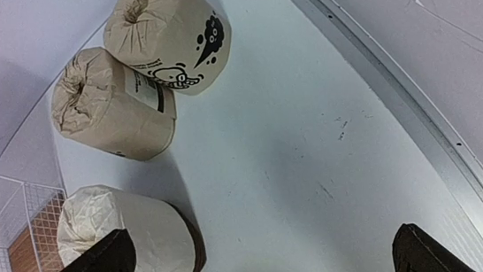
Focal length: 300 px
If someone viewed this photo upside down, would the white roll look higher than the tan rolls to them? Format: JSON
Answer: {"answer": "yes"}
If y grows downward from the top of the photo, does the white roll have a bigger y than the tan rolls? Format: JSON
Answer: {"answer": "yes"}
If a tag for the gripper must sit beside it facing away from the white roll, should it go on the gripper's left or right side? Format: JSON
Answer: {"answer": "right"}
From the camera's view, to sweep the white roll away from the gripper, do you sweep to the left? Format: JSON
Answer: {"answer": "yes"}
